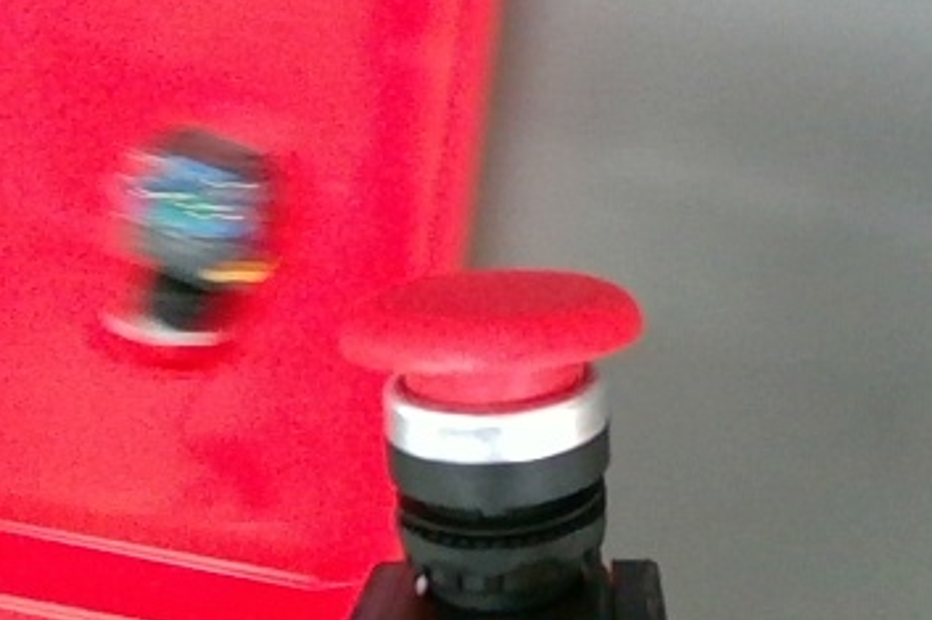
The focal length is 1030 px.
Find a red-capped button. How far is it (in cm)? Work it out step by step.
Location: (476, 339)
Opposite edges: (341, 340), (632, 340)
Apparent size = 632 - 341 = 291 px
Actual size ≈ 3.8 cm
Depth = focal length · actual size / apparent size = 1030 · 3.8 / 291 = 13.5 cm
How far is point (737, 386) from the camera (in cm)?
36.0
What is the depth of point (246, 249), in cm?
33.7
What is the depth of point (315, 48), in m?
0.319
